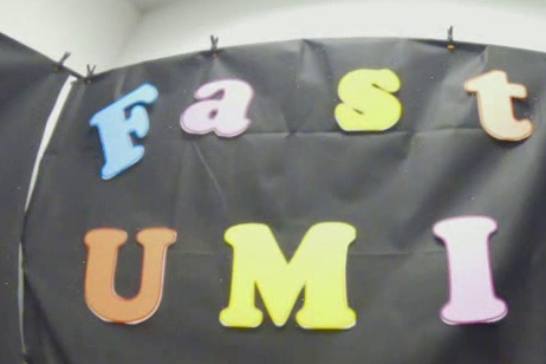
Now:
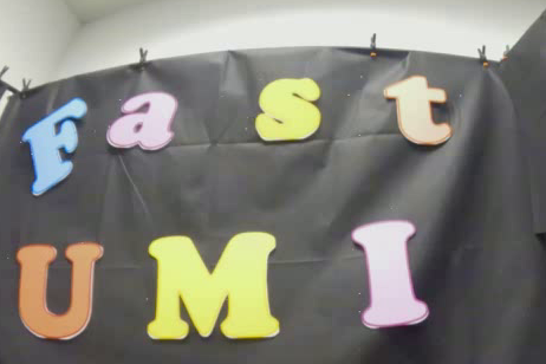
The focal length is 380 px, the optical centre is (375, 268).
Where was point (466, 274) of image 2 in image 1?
[545, 273]
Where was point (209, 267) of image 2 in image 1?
[287, 256]
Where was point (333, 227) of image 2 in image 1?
[414, 220]
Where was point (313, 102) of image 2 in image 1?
[393, 93]
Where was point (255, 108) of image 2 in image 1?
[334, 97]
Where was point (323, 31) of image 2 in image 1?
[400, 22]
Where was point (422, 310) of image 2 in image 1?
[501, 308]
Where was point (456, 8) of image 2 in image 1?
[529, 3]
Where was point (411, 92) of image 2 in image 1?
[492, 87]
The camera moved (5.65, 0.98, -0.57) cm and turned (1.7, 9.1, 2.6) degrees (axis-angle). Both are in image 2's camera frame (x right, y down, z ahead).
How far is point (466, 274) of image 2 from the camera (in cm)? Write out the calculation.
In image 1: (545, 273)
Lens distortion: too large to triangulate
Estimated depth ≈ 101.9 cm
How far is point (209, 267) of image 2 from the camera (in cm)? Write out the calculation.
In image 1: (287, 256)
Lens distortion: too large to triangulate
Estimated depth ≈ 94.9 cm
